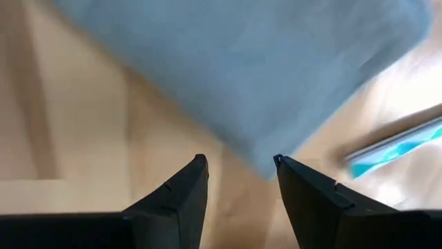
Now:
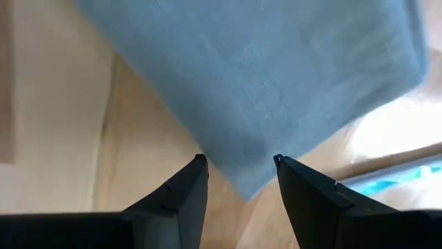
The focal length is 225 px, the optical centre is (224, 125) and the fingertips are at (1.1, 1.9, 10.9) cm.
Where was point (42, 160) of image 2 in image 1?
[82, 169]
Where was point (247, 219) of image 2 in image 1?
[273, 200]
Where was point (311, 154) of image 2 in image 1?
[327, 125]
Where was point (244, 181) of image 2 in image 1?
[264, 163]
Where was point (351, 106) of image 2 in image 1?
[354, 75]
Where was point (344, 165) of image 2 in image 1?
[362, 132]
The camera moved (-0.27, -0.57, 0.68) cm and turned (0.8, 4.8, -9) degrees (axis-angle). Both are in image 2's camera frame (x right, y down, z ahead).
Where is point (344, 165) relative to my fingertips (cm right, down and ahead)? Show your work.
Same point in image 1: (362, 132)
Lens distortion: small
Without the rotation = (362, 132) rotated by (-0.8, -4.8, 9) degrees = (335, 154)
Parallax in y = 154 - 165 = -11 px
Pixels from centre = 154 - 125 = 29 px
Depth = (focal length × move down - pixels from centre × move ahead) / parallax = (225 × (-0.57) - 29 × 0.68) / (-11) = (-128.25 - 19.72) / (-11) = -147.97 / (-11) = 13.5 cm
Right of the camera = (x - centre x) × depth / focal length = (344 - 224) × 13.5 / 225 = 7.2 cm
Down from the camera = (y - centre y) × depth / focal length = (165 - 125) × 13.5 / 225 = 2.4 cm
Offset = (right, down, depth) - fingertips = (7.2, 2.4, 13.5) - (1.1, 1.9, 10.9) = (6.1, 0.5, 2.6) cm
Between the fingers? no
